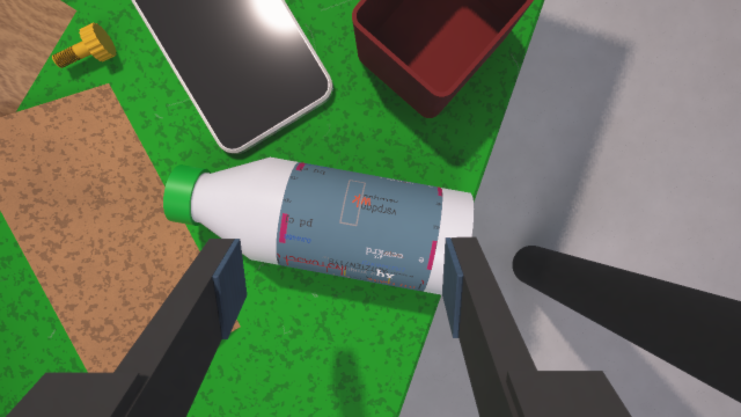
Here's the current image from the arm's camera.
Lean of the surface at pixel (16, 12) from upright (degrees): 58
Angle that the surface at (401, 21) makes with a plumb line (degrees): 90
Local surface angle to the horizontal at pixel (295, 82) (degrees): 0
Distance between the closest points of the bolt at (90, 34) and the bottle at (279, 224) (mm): 79
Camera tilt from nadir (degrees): 1
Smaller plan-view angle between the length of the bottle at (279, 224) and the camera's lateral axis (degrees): 10
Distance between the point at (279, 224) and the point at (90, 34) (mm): 152
